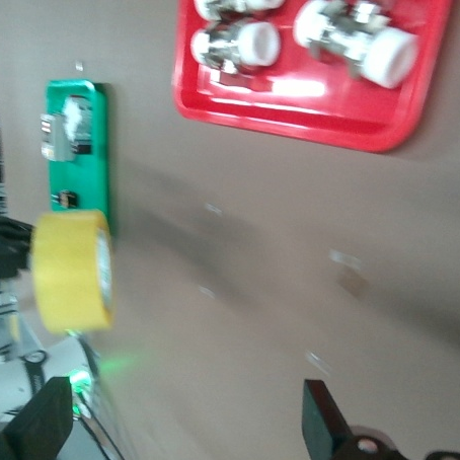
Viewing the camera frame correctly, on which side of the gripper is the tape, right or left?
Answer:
Left
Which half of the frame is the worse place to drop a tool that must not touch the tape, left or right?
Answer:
Left
